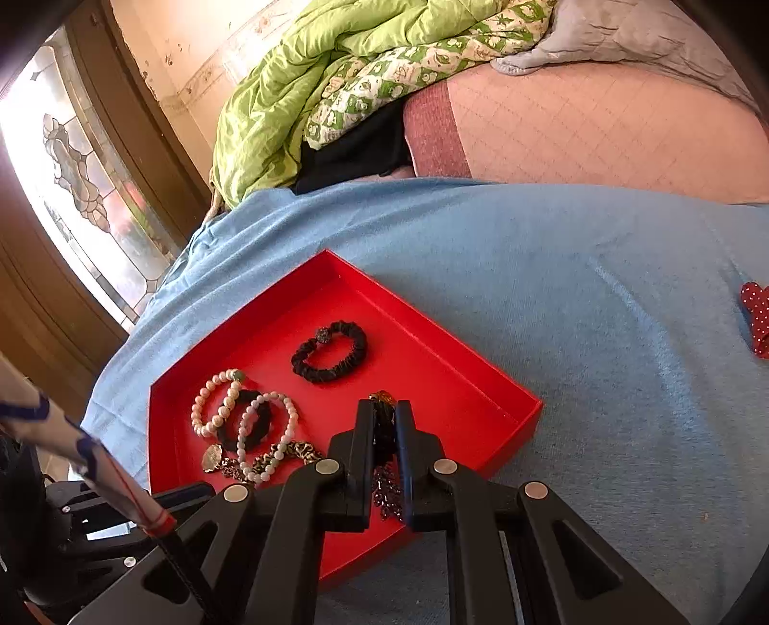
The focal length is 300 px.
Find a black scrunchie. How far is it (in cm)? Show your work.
Location: (353, 359)
Edge pixels: (304, 377), (360, 327)
Apparent span = sqrt((360 - 304)**2 + (377 - 327)**2) = 75 px
Actual span ~ 5.6 cm
Distance from the camera = focal length * actual span / apparent span = 300 * 5.6 / 75 = 22.4 cm
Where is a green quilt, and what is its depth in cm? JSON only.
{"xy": [297, 85], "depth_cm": 39.8}
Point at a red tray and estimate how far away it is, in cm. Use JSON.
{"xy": [481, 415], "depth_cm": 15.3}
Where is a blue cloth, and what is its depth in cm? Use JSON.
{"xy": [601, 296], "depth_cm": 16.9}
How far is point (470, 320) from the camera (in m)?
0.204
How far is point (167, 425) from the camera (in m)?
0.220
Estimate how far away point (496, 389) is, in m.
0.142
